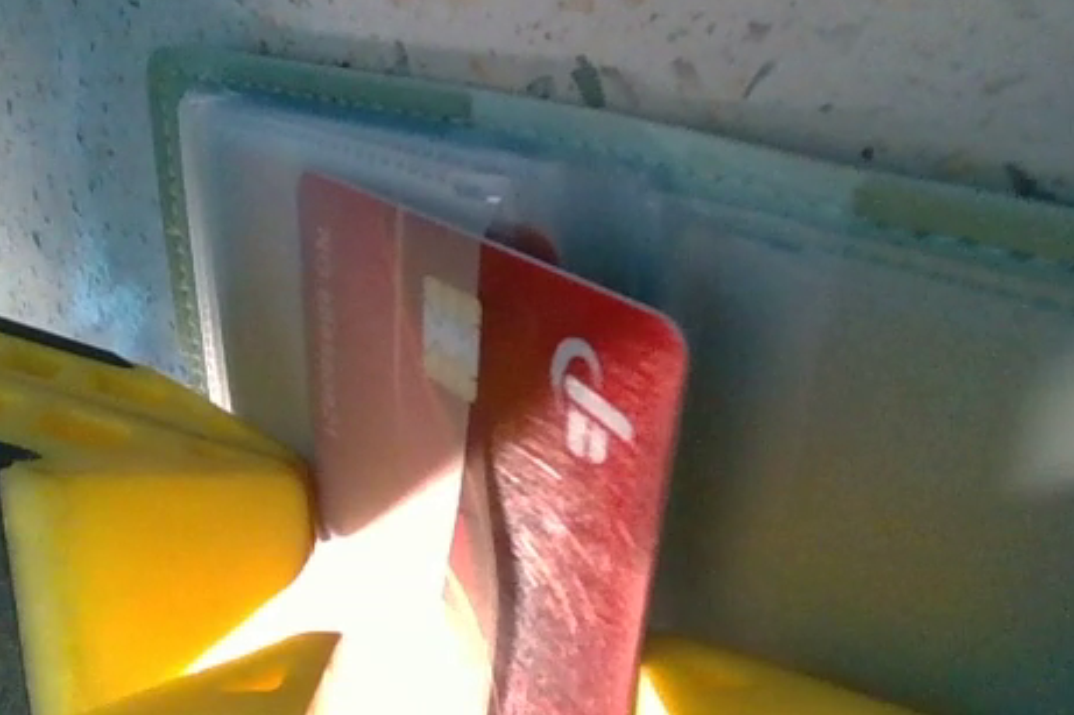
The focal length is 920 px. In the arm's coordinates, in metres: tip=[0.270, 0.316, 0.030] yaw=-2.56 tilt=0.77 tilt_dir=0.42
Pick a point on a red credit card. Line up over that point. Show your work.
Red credit card: at (497, 399)
Spot straight below the gripper: (511, 654)
Error right in the image ≈ -0.002 m
Error up in the image ≈ 0.029 m
Image right, in the arm's axes = (cos(yaw), sin(yaw)) = (cos(-2.56), sin(-2.56)) = (-0.836, -0.549)
Image up, in the arm's axes = (-sin(yaw), cos(yaw)) = (0.549, -0.836)
Move = error right × image right + error up × image up = -0.002 × (-0.836, -0.549) + 0.029 × (0.549, -0.836) = (0.018, -0.023) m
New position = tip + move = (0.270, 0.316) + (0.018, -0.023) = (0.288, 0.293) m
Distance to move = √(0.018² + (-0.023)²) = 0.029 m
Lined up to begin with (within 0.02 m)? 0.029 ≥ 0.02, so no
